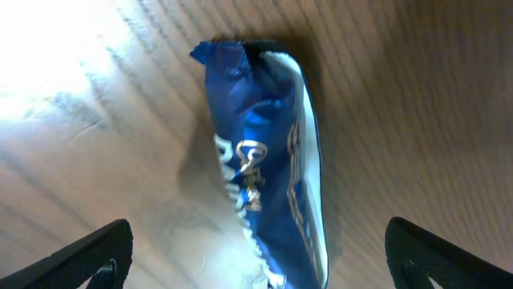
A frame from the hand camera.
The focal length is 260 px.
- Say whether the blue chocolate bar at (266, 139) is less than 3 in from the pincer tips.
- Yes
